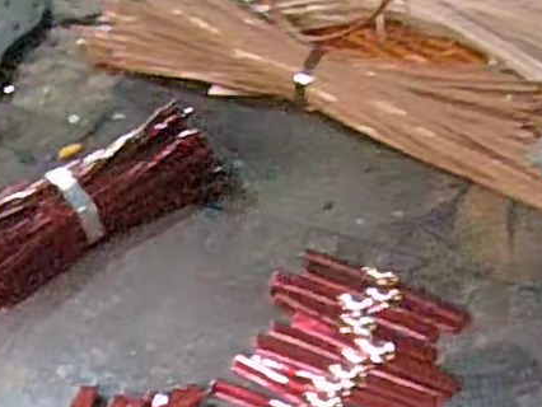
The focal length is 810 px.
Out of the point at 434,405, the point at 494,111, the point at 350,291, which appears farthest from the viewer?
the point at 494,111

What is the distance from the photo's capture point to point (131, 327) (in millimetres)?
661

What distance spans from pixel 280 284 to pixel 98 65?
0.376 metres

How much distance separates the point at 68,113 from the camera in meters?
0.862

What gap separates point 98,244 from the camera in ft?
2.262

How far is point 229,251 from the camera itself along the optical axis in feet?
2.265

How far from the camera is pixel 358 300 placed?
26.07 inches

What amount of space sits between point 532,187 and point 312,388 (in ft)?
0.987

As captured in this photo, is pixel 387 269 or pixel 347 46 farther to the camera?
pixel 347 46

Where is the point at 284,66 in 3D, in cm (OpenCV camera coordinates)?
(1.4, -14.5, 86.2)

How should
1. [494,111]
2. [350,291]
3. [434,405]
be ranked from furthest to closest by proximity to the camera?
1. [494,111]
2. [350,291]
3. [434,405]

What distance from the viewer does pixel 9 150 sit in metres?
0.815

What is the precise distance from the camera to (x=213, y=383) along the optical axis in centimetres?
62.2

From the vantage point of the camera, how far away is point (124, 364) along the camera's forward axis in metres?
0.640

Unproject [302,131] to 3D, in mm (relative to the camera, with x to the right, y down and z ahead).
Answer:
(32, -73, 826)

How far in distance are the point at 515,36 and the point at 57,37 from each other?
1.656 feet

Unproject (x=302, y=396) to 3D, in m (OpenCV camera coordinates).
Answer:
(0.024, 0.148, 0.618)

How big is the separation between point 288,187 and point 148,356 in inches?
8.42

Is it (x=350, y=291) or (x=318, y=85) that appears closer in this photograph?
(x=350, y=291)

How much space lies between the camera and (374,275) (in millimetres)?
675

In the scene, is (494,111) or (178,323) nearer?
(178,323)

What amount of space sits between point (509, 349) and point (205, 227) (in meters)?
0.269

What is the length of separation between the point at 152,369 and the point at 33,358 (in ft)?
0.322
